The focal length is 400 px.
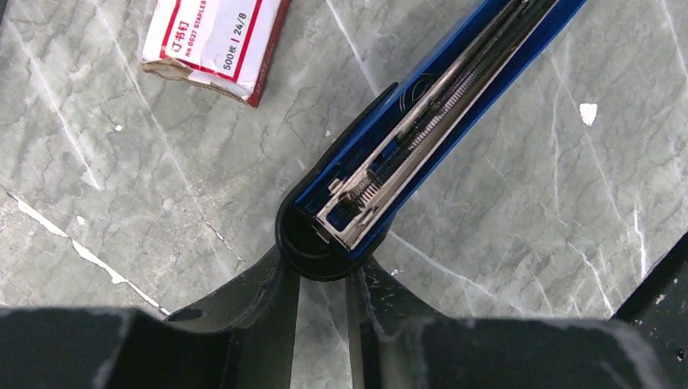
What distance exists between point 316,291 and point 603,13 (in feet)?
0.530

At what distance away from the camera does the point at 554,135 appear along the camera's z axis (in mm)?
163

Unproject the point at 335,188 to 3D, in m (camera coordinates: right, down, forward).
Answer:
(-0.003, -0.002, 0.126)

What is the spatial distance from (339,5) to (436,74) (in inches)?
1.83

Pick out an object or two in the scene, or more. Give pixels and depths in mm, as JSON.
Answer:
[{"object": "stapler", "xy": [466, 91], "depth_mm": 129}, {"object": "staple box", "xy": [219, 13], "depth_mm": 129}]

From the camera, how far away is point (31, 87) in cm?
13.6

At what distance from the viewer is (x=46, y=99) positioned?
137 mm

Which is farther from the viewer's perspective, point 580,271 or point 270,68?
point 580,271

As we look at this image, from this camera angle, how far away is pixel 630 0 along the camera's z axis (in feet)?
0.528

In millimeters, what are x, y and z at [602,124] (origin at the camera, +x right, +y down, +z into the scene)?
(108, -30, 165)

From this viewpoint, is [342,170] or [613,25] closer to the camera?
[342,170]

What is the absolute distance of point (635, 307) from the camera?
17.6 centimetres

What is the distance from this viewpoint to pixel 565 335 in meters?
0.035

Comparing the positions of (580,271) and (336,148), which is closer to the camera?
(336,148)

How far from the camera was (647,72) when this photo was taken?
0.165 metres

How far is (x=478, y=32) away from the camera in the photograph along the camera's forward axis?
13.3cm

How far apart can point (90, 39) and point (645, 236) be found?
23.6 cm

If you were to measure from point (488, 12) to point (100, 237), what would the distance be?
0.523ft
